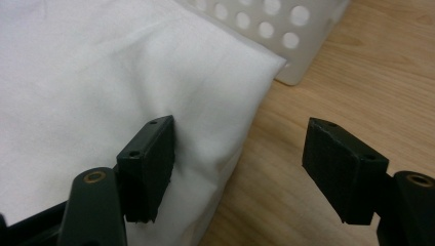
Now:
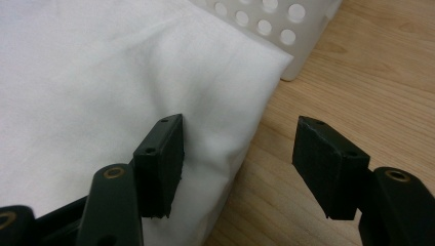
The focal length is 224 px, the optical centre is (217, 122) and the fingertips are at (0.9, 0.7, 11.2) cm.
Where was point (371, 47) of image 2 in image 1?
[388, 40]
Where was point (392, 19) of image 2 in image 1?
[409, 12]
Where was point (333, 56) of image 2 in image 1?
[349, 49]
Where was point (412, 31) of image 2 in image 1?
[430, 23]
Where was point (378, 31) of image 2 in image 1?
[394, 23]
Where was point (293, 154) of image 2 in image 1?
[304, 156]
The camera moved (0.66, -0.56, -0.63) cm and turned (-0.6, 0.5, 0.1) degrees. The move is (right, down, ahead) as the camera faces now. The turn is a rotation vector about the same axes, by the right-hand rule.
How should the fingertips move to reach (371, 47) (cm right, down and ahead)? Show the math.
In image 1: (388, 40)
Lens distortion: small
Corrected for the turn = (388, 40) rotated by (0.6, -0.5, -0.1) degrees = (385, 38)
Shift in x = 385 − 371 = 14 px
Pixels from centre = 385 − 217 = 168 px
Depth = (focal length × move right − pixels from centre × move ahead) ÷ shift = (224 × 0.66 − 168 × (-0.63)) ÷ 14 = (147.84 − (-105.84)) ÷ 14 = 253.68 ÷ 14 = 18.1 cm
Right of the camera ≈ 12.7 cm
Down from the camera ≈ -6.2 cm
Offset = (right, down, depth) − fingertips = (12.7, -6.2, 18.1) − (0.9, 0.7, 11.2) = (11.8, -6.9, 6.9) cm
If I closed now, would that point be between the fingertips? no
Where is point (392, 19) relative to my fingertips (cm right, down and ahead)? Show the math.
In image 1: (409, 12)
Lens distortion: small
Corrected for the turn = (409, 12) rotated by (0.6, -0.5, -0.1) degrees = (406, 10)
Shift in x = 406 − 392 = 14 px
Pixels from centre = 406 − 217 = 189 px
Depth = (focal length × move right − pixels from centre × move ahead) ÷ shift = (224 × 0.66 − 189 × (-0.63)) ÷ 14 = (147.84 − (-119.07)) ÷ 14 = 266.91 ÷ 14 = 19.1 cm
Right of the camera ≈ 15.1 cm
Down from the camera ≈ -8.9 cm
Offset = (right, down, depth) − fingertips = (15.1, -8.9, 19.1) − (0.9, 0.7, 11.2) = (14.2, -9.6, 7.9) cm
If I closed now, would that point be between the fingertips? no
